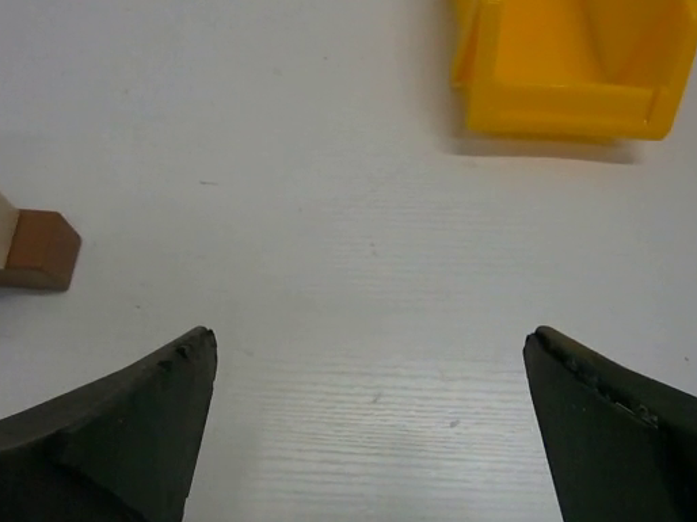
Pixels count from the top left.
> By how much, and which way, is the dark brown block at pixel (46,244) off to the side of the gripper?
Left: 145mm
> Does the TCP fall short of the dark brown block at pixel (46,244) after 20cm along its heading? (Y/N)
N
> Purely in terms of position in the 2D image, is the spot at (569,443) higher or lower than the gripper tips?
Lower
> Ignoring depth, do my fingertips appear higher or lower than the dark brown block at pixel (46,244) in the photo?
Lower
